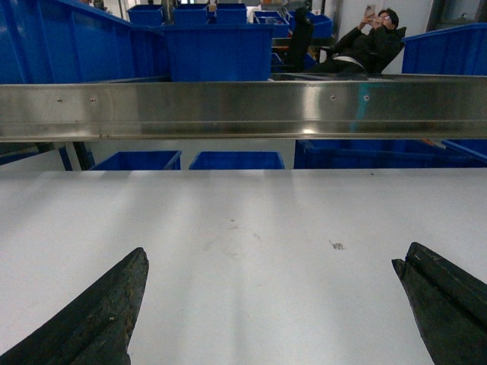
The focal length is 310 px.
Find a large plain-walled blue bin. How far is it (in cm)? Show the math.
Position in the image: (134, 160)
Edge pixels: (105, 160), (179, 160)
Size in pixels = 179 - 105 = 74 px
Real size ~ 34.8 cm
Distance = focal length * real size / size in pixels = 310 * 34.8 / 74 = 145.8 cm
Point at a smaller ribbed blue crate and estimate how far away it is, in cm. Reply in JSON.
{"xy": [222, 160], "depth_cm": 156.2}
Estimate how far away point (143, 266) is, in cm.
9.6
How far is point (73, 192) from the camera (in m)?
0.550
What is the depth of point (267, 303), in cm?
33.8
